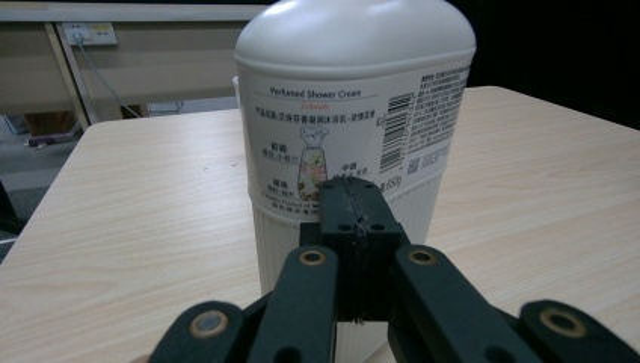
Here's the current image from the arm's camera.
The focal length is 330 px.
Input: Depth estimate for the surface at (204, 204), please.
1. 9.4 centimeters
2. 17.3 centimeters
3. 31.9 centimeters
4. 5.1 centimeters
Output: 3.
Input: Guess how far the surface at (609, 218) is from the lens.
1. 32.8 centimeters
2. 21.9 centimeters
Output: 1.
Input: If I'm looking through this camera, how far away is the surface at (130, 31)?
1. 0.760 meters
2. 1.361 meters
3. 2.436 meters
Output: 2.
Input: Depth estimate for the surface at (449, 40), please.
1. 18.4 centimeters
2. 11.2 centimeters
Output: 2.
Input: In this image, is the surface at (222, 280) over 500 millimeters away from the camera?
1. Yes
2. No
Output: 2.
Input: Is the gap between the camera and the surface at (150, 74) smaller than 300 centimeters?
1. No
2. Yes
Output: 2.
